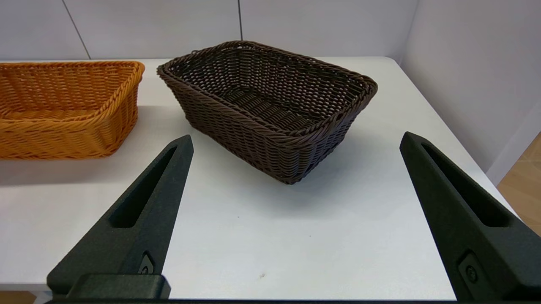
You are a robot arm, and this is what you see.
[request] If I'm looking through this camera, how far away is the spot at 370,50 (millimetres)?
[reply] 695 mm
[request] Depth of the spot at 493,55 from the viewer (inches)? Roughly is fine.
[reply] 16 in
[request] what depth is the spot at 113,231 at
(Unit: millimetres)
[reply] 75 mm
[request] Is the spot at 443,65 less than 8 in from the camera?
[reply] No
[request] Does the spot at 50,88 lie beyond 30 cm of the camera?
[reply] Yes
